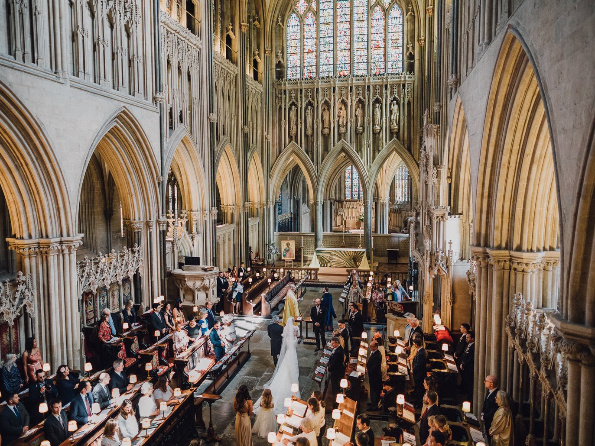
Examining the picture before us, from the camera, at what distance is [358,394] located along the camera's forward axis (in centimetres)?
924

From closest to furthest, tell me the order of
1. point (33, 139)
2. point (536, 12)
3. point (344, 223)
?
point (536, 12) < point (33, 139) < point (344, 223)

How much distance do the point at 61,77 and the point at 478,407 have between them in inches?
423

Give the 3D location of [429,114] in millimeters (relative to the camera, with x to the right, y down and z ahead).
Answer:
(4730, -3905, 17278)

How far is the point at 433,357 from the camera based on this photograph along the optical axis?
10488 mm

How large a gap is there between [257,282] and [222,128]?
6749mm

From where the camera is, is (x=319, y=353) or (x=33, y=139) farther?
(x=319, y=353)

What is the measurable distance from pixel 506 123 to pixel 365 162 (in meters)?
17.2

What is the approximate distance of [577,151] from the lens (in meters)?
4.86

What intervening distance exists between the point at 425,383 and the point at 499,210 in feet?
10.6

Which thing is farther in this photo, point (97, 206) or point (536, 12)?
point (97, 206)

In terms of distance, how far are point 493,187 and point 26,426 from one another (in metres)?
8.75

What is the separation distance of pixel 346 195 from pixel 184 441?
94.7ft

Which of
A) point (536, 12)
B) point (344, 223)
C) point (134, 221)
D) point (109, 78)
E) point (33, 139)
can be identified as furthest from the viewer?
point (344, 223)

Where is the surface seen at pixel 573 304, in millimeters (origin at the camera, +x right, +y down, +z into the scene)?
(2842, 838, 5017)

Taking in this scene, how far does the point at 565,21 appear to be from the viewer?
16.5ft

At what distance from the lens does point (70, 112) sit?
10.5 m

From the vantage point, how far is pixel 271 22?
25.2m

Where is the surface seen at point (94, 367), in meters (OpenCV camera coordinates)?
(-4.84, 3.45, 11.12)

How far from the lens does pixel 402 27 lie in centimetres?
2455

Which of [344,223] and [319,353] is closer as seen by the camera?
[319,353]

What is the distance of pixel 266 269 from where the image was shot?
22.2 metres

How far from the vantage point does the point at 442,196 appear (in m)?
14.3
